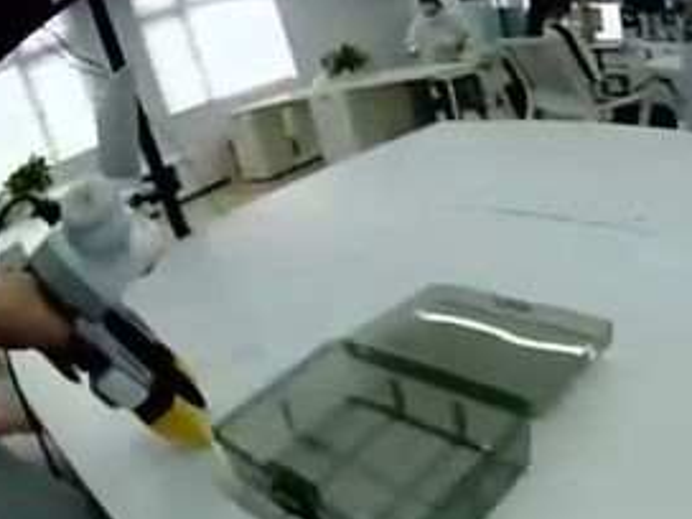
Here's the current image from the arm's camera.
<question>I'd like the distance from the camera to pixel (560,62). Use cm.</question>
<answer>Roughly 192.7cm</answer>
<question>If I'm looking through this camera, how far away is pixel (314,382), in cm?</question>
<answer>Roughly 36.4cm</answer>
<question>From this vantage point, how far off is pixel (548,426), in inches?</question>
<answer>Roughly 12.1in</answer>
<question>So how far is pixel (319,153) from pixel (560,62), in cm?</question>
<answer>Roughly 322.1cm</answer>
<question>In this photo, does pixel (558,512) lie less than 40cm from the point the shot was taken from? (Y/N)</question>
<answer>Y</answer>
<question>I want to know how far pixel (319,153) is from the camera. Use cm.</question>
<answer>Roughly 496.1cm</answer>
